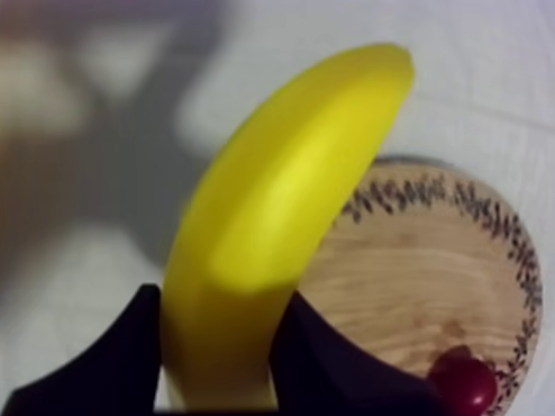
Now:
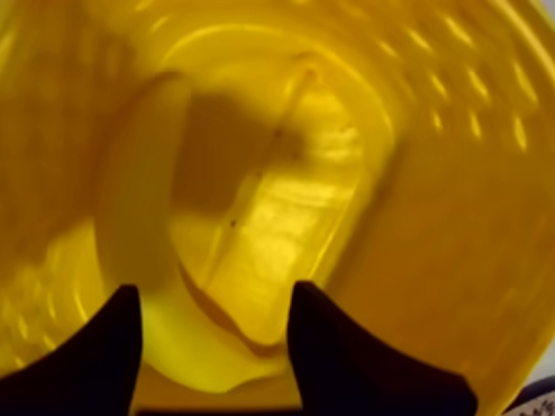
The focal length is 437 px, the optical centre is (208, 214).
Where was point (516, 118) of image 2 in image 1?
out of view
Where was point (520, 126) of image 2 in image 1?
out of view
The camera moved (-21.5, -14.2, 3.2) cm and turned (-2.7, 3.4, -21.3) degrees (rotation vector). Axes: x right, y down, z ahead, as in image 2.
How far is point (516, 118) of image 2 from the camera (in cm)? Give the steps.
Match in image 1: out of view, so can't triangulate
Depth ≈ 12.3 cm
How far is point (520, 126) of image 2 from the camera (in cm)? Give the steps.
Match in image 1: out of view, so can't triangulate
Depth ≈ 12.3 cm
